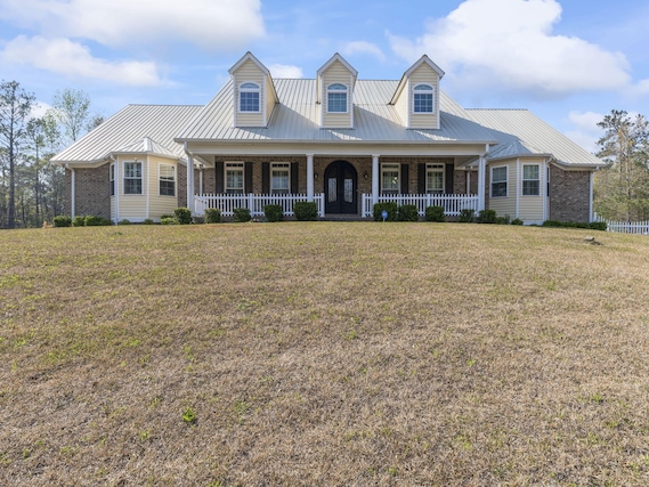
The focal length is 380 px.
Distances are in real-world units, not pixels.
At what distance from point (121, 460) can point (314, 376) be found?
1.71m

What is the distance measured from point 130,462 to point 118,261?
4.92 metres

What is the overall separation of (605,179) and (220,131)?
40.2 metres

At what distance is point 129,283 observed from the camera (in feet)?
19.5

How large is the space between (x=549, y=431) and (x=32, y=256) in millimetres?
8549

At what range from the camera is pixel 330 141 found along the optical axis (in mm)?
14779

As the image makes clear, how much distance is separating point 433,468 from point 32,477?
2.85m

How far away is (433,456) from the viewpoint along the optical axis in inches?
110

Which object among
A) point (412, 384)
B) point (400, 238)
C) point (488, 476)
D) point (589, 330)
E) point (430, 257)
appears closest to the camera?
point (488, 476)

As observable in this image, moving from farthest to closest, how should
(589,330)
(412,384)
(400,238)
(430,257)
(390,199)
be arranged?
(390,199), (400,238), (430,257), (589,330), (412,384)

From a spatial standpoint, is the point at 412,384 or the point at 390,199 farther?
the point at 390,199

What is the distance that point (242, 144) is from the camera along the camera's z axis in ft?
48.5

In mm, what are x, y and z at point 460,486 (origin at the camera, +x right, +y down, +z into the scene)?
(922, 1648, 2559)

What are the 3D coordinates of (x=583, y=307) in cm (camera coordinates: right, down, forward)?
(366, 90, 532)

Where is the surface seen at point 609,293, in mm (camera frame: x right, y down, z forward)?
(4433, 779, 5835)

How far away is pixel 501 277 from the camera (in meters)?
6.42

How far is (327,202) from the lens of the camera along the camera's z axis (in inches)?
700

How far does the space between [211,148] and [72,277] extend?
31.9 feet

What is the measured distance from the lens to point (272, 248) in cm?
813

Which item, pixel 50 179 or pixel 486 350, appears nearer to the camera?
pixel 486 350

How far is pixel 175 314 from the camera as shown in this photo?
4.96 m

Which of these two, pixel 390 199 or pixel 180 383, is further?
pixel 390 199

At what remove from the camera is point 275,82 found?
2081 cm
